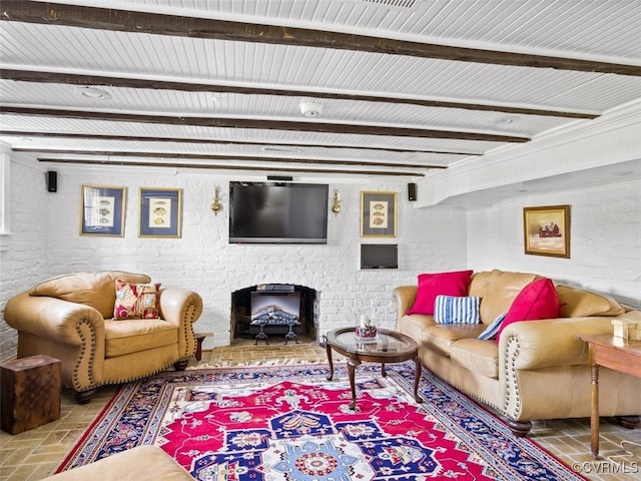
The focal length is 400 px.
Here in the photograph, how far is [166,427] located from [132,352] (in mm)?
886

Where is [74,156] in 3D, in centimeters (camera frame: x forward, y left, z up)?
(410, 252, 86)

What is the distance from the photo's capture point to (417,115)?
9.00ft

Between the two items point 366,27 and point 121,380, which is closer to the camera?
point 366,27

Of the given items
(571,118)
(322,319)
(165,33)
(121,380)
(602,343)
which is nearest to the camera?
(165,33)

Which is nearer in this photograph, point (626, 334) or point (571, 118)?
point (626, 334)

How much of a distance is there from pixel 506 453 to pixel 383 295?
9.64 ft

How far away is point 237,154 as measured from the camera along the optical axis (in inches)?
156

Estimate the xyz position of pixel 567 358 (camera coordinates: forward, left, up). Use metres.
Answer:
(2.49, -1.54, -0.73)

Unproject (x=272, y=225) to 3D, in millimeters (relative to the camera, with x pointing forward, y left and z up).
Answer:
(4879, 581, 177)

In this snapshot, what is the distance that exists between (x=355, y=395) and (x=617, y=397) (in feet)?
5.67

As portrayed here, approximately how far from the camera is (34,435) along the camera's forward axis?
2523mm

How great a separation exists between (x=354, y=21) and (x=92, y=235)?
13.6 ft

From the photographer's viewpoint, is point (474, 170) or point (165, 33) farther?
point (474, 170)

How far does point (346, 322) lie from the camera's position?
5125mm

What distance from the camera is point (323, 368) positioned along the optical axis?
394cm

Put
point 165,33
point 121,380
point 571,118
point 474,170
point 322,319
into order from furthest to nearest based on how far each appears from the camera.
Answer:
point 322,319 > point 474,170 > point 121,380 > point 571,118 > point 165,33

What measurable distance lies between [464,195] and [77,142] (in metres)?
3.80

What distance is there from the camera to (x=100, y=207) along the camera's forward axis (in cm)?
459

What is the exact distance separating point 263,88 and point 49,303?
96.7 inches

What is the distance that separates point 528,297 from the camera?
9.46 ft

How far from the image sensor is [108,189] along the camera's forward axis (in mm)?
4605

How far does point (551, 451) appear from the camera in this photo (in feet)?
7.84
